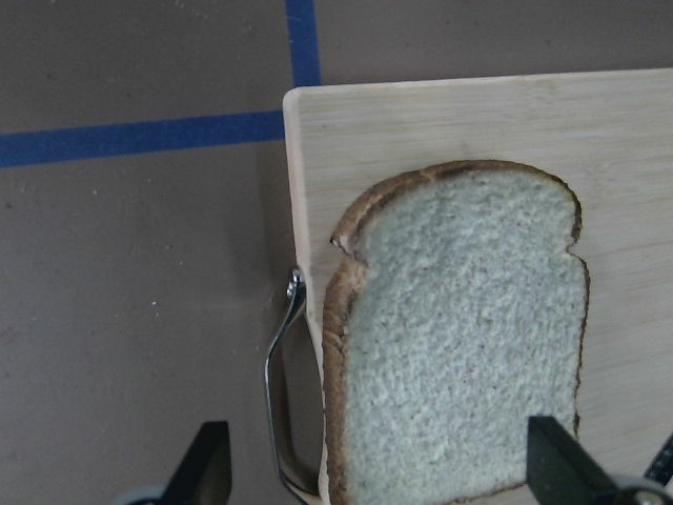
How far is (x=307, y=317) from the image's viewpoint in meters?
0.183

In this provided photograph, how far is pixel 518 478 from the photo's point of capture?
204 mm

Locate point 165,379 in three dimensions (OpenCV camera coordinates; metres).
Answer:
(-0.064, 0.047, 0.180)

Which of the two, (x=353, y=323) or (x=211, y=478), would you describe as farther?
(x=353, y=323)

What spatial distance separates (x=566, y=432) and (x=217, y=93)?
0.485 feet

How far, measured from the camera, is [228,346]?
185 millimetres

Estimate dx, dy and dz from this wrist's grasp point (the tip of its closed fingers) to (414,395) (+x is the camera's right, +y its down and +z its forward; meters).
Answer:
(0.017, -0.004, 0.023)

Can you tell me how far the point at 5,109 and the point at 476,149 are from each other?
0.156 m

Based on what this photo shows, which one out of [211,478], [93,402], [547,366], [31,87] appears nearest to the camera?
[211,478]

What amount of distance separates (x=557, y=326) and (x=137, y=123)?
172 millimetres

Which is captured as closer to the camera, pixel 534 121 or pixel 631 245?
pixel 534 121

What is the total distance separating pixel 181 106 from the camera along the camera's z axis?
6.35 inches

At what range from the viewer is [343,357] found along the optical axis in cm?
16.9

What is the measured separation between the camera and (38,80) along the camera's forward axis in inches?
5.84

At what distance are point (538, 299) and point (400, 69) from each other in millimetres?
101

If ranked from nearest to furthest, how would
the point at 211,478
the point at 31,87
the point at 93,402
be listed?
the point at 211,478 → the point at 31,87 → the point at 93,402

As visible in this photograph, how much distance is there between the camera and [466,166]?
169 mm

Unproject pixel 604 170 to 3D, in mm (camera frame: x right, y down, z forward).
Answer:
(108, -33, 199)

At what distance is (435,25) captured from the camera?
179mm

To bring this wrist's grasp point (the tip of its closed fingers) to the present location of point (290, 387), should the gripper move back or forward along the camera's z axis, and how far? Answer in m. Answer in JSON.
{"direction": "forward", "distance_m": 0.034}

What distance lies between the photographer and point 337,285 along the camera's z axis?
0.555 feet

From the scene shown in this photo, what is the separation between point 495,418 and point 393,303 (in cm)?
6.8

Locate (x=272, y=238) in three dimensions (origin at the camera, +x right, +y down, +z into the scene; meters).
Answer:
(-0.024, -0.005, 0.180)

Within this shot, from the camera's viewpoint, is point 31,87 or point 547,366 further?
point 547,366

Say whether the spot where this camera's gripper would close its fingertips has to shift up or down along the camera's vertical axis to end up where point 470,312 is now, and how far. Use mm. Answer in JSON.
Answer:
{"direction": "up", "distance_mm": 35}

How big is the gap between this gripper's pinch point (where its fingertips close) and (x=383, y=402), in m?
0.020

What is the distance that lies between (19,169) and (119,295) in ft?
0.164
